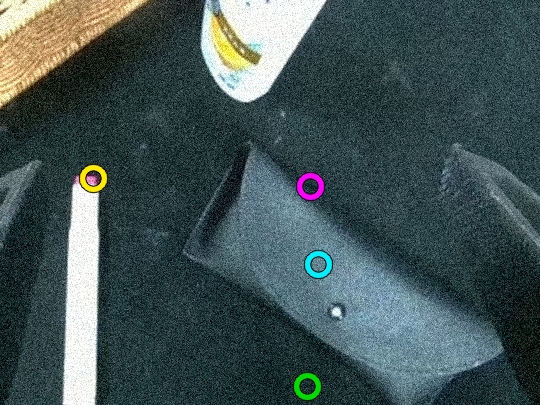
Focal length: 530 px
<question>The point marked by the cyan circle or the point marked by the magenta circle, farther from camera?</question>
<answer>The point marked by the magenta circle.</answer>
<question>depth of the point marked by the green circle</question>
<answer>~30.0 centimeters.</answer>
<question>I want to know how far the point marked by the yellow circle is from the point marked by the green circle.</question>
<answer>~16.5 centimeters.</answer>
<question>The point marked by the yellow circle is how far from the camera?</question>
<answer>~28.3 centimeters.</answer>
